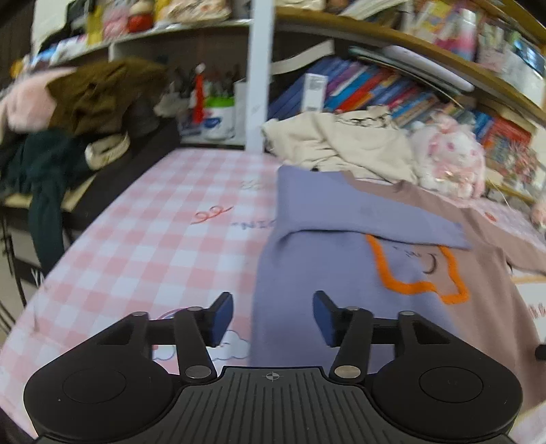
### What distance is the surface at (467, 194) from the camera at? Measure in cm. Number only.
46.1

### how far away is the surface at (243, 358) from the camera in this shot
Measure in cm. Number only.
18.3

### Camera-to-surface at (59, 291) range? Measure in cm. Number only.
20.0

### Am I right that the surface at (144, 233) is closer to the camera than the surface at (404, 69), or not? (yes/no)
Yes

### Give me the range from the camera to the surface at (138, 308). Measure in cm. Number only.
20.6

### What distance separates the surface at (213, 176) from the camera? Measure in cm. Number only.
42.6

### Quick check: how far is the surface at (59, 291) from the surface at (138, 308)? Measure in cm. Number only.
10.9

